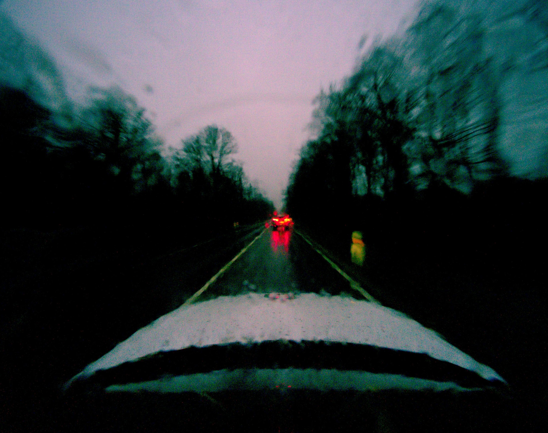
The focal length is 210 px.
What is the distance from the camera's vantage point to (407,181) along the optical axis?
15934mm

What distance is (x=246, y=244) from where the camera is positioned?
1040 cm

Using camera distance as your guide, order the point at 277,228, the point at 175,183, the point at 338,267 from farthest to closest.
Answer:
the point at 175,183 > the point at 277,228 > the point at 338,267

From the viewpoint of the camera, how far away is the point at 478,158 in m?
10.8

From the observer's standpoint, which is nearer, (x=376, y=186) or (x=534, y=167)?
(x=534, y=167)

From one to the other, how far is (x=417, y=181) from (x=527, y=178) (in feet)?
16.5

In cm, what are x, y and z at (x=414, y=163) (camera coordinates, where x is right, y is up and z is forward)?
(1040, 387, 1563)

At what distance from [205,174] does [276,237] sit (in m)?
17.5

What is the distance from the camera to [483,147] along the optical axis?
1047 cm

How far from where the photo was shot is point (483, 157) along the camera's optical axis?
10.6m

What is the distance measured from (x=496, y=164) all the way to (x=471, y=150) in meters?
1.42

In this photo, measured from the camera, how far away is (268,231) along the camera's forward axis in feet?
73.7

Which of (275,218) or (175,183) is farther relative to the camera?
(175,183)

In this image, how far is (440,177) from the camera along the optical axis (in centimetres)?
1264

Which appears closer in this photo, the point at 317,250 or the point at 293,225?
the point at 317,250

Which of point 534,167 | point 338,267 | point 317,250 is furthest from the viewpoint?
point 534,167

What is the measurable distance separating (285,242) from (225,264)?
53.2 feet

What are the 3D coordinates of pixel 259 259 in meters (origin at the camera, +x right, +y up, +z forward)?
(-0.65, -1.53, 7.11)

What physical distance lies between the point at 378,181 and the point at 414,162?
1272cm

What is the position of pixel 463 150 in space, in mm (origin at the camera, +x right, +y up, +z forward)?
(9748, 3328, 10733)

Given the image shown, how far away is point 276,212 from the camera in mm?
22528

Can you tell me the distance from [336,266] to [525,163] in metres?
12.8

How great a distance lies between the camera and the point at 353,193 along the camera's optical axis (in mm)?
26531
